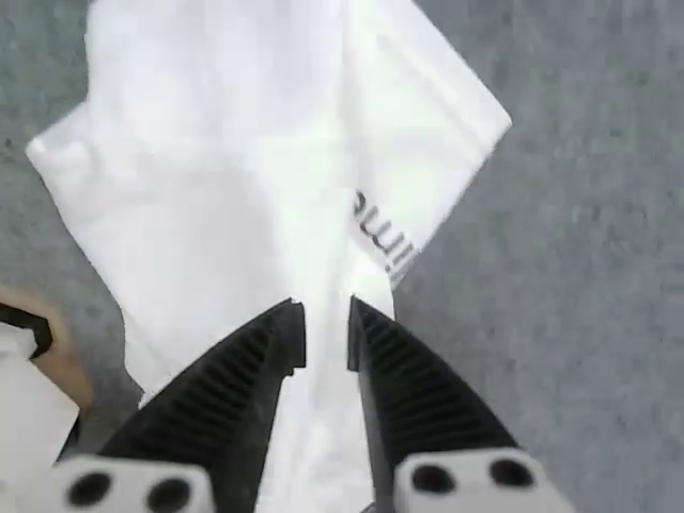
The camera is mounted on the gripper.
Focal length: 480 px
the depth at pixel <670, 451>? Measure in metres. Answer in JSON.
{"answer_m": 0.341}
Who is nearer to the camera, pixel <98, 424> or pixel <20, 48>? Answer in JSON.
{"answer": "pixel <20, 48>"}
Can you tell how far pixel <461, 267> is from the camera? Measure in metres. Answer in JSON.
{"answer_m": 0.256}
Does pixel <160, 440> lie farther from the camera than pixel <135, 136>? Answer in JSON.
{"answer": false}
Find the distance between pixel <656, 99> and the camera. Measure in metres. Answer in JSON.
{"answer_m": 0.244}
need distance pixel <670, 451> to pixel <98, 424>
Measure in metres. Answer in JSON.
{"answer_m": 0.373}
